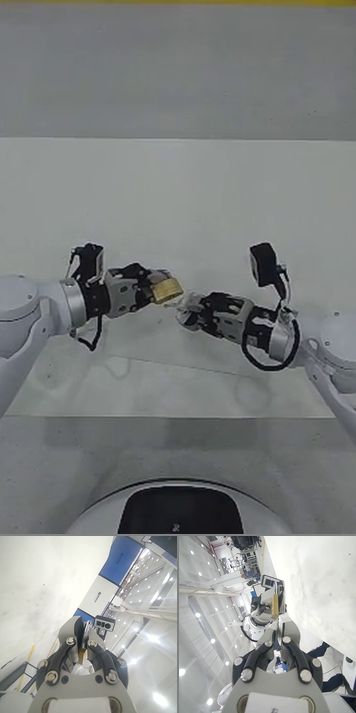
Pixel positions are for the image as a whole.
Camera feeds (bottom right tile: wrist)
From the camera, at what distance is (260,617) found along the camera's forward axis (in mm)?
216

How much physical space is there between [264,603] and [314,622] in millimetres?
216

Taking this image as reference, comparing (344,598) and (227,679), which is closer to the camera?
(344,598)

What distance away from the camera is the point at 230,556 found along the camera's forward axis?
4.676 m

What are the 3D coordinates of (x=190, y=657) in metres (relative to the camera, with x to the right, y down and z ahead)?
(-2.567, 1.109, 2.678)

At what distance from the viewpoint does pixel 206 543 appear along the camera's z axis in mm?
4227

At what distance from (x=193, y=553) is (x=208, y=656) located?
4.797 meters

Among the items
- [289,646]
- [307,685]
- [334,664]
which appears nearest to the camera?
[307,685]

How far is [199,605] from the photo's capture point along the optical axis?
3.540 m

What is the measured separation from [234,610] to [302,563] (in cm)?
644.3

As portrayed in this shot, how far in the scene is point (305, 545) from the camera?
0.177m

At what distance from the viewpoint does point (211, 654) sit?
3.490 metres

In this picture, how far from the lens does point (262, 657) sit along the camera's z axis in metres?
0.078

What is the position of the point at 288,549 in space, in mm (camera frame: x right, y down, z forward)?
(74, -265, 257)

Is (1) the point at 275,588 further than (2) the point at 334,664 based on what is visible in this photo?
No

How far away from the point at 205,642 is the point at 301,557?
13.976ft

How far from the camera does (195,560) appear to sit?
3603 mm
